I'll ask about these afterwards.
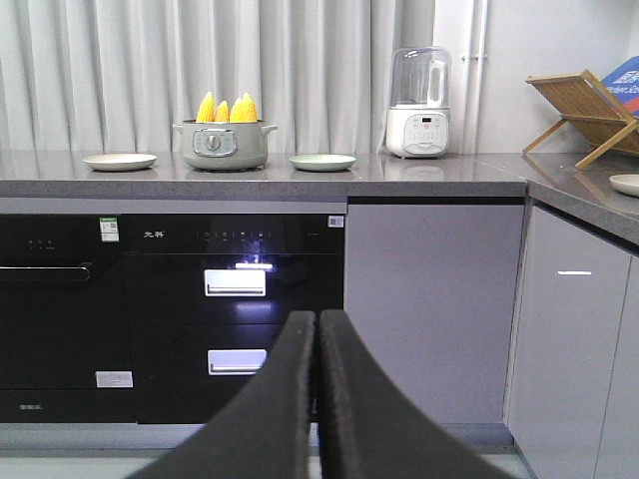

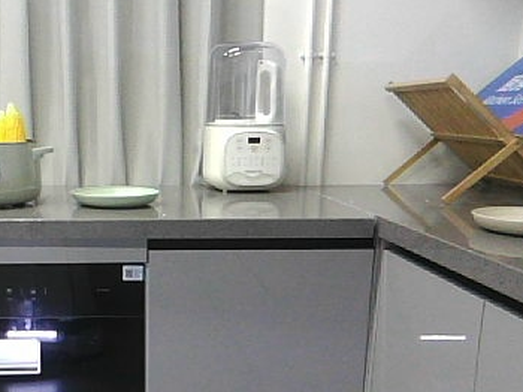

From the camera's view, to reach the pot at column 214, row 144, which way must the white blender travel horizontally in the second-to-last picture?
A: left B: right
A: left
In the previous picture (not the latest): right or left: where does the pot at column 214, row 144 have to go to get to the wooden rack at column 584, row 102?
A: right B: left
A: right
